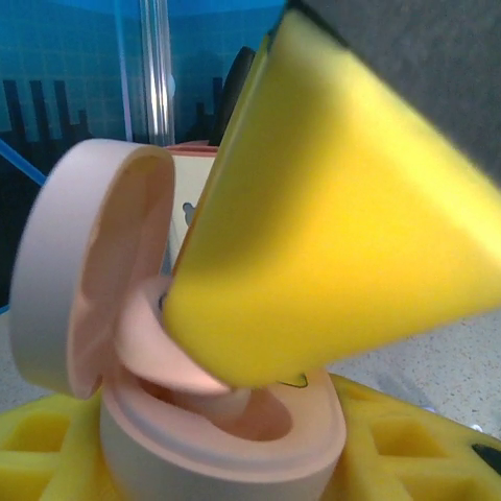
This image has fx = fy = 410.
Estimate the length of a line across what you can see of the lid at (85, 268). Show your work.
Physical size ≈ 3.6 cm
Opposite edges: (46, 387), (127, 143)
Size in pixels = √((127 - 46)² + (387 - 143)²) = 257 px
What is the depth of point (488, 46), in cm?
3.5
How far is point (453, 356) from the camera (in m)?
0.434
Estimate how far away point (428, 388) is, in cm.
38.8
